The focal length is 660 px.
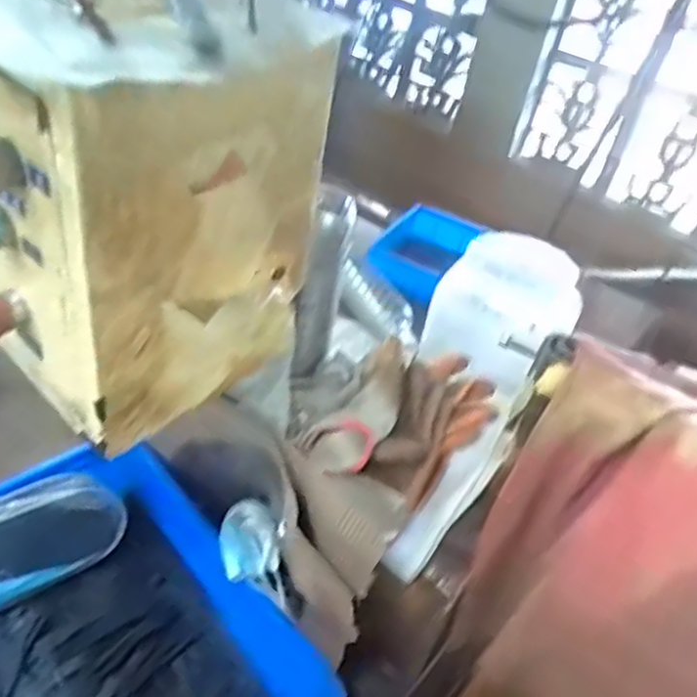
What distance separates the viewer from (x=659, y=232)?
2.499 metres

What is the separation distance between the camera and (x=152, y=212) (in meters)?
0.375

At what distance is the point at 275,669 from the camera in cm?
76.8

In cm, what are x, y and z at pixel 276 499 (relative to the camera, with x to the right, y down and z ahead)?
(-7.5, 14.8, 67.2)

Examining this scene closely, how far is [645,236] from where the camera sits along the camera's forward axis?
8.377 feet

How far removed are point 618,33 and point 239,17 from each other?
237.7 cm

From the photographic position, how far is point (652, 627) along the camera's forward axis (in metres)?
0.509

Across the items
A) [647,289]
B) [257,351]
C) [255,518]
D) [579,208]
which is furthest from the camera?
[579,208]

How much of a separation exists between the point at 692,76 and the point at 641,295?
0.752m

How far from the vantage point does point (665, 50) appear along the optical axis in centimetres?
227.3

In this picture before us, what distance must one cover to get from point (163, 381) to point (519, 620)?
1.100 feet

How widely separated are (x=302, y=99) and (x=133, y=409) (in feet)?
0.834

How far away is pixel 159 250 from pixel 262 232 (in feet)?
0.311

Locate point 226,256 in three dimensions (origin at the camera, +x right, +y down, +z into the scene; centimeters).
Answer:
(-8.8, -6.6, 45.8)

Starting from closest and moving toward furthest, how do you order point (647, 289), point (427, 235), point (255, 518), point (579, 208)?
1. point (255, 518)
2. point (427, 235)
3. point (647, 289)
4. point (579, 208)

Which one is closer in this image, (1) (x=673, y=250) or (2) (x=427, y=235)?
(2) (x=427, y=235)

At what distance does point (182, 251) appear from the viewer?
1.372 ft

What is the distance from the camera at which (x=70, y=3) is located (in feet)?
1.170

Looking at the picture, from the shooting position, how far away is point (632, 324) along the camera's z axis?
2.422 m

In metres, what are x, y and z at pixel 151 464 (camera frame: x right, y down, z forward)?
(-0.255, 0.147, 0.843)

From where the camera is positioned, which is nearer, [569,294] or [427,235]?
[569,294]

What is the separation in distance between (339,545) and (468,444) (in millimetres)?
173

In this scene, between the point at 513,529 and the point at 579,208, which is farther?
the point at 579,208
